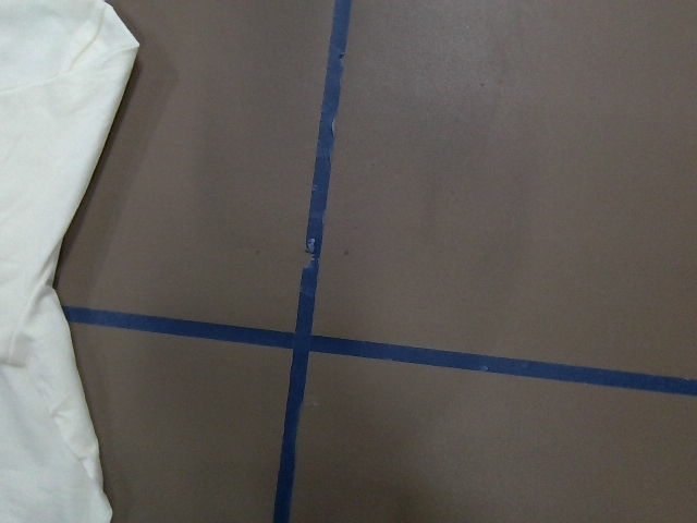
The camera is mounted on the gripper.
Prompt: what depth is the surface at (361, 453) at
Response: Roughly 30.8 centimetres

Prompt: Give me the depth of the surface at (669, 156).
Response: Roughly 29.9 centimetres

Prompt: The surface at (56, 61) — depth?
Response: Roughly 31.4 centimetres

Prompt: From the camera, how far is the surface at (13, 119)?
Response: Roughly 31.6 centimetres

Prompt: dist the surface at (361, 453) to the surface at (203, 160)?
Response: Roughly 20.4 centimetres

